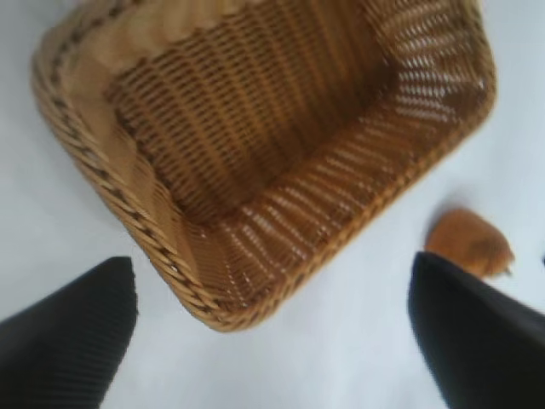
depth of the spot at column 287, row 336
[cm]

Around 40.4 cm.

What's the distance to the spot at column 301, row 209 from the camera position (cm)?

The camera is 31.8 cm from the spot at column 301, row 209.

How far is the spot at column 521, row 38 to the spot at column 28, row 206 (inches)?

I'd say 19.6 in.

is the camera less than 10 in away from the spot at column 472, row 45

no

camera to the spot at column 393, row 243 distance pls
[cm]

44.5 cm or so.

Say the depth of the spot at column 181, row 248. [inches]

Estimated at 10.2 in.

